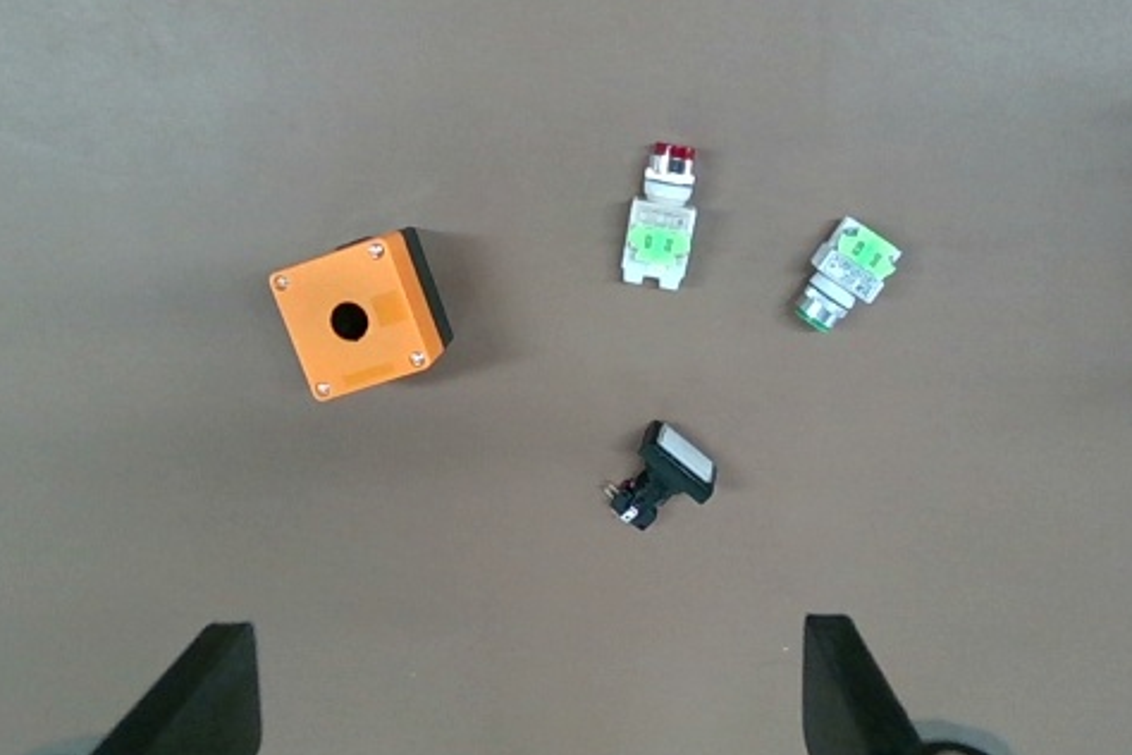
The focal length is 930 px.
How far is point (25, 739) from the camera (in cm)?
65.1
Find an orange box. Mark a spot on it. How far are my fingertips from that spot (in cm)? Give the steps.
Where the fingertips would meet: pixel (536, 640), depth ≈ 16.4 cm
Orange box: pixel (361, 309), depth ≈ 52.2 cm
Forward = object depth − fingertip depth = 52.2 − 16.4 = 35.8 cm
Right of the fingertips ≈ -12.1 cm
Down from the fingertips ≈ -5.1 cm
Straight-line distance = √(forward² + right² + down²) = √(35.8² + (-12.1)² + (-5.1)²) = 38.1 cm
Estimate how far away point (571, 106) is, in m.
0.547
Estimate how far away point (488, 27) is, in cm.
54.1
